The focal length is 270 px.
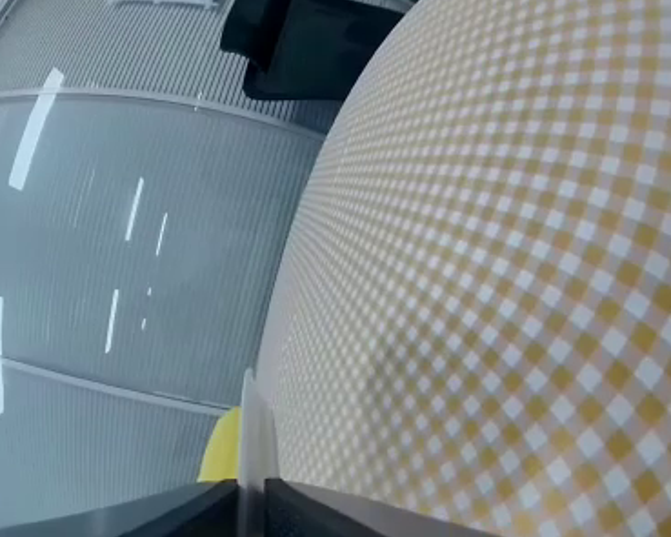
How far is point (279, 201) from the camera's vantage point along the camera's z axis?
0.893 m

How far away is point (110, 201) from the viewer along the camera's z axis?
0.693 meters

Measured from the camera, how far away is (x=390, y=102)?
38.8 centimetres

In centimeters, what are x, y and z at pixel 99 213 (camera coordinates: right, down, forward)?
(-71.2, -22.1, 67.8)

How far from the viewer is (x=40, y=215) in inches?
23.47

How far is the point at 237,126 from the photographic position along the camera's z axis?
0.848m

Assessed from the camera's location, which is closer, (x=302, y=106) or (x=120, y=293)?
(x=120, y=293)

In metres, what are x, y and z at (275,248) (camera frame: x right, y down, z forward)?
(-0.188, -0.068, 0.886)

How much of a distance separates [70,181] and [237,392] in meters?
0.928

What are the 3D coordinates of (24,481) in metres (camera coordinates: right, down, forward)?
(-1.309, 0.855, 0.440)

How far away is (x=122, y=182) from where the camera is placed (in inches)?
27.96

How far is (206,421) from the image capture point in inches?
31.23

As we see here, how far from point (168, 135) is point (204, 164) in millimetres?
157

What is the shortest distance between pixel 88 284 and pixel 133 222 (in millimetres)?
255

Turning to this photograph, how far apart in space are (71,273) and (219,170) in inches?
23.18

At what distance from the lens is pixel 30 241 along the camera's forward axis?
57.6 centimetres

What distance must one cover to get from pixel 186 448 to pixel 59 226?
92.5 centimetres

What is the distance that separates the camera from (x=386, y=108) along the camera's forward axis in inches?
15.58

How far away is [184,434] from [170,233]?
0.719 m
